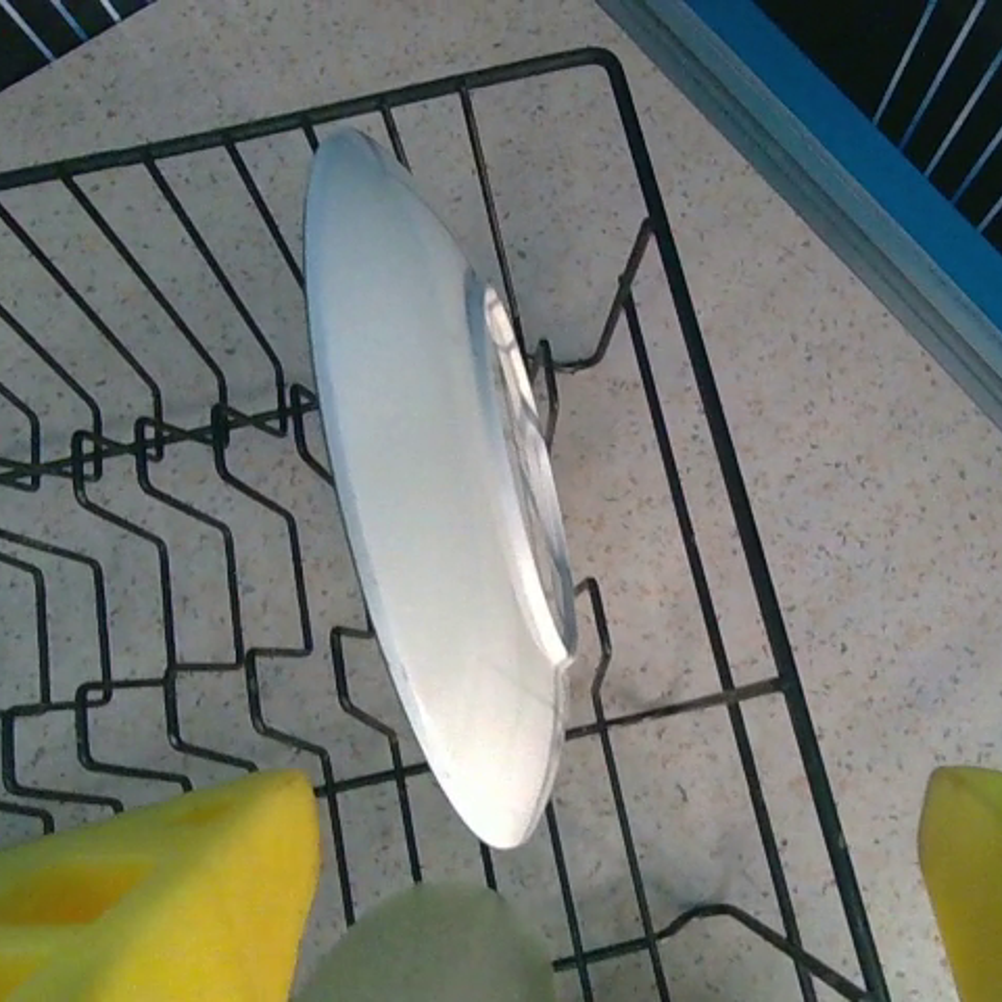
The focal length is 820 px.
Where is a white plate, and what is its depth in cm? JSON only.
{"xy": [426, 481], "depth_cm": 15.9}
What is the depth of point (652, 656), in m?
0.330
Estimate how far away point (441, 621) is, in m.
0.157
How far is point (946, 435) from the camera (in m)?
0.352
